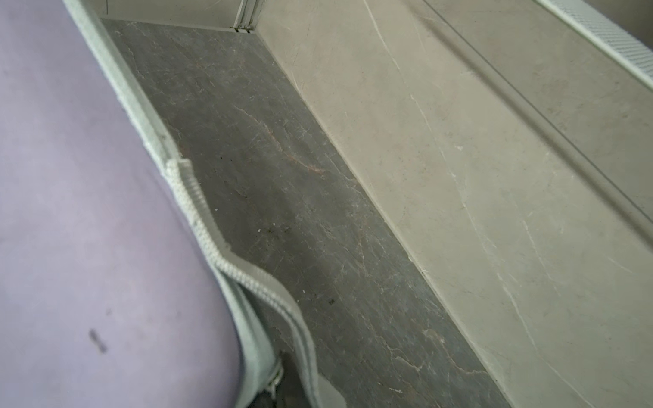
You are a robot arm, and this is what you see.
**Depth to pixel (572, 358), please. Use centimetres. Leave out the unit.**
39.4

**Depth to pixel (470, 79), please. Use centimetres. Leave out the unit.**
39.4

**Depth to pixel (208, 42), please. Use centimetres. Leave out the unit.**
49.1

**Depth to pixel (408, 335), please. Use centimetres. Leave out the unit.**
39.4

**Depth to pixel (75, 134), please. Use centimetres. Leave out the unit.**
6.1

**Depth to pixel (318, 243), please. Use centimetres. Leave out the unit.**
39.1

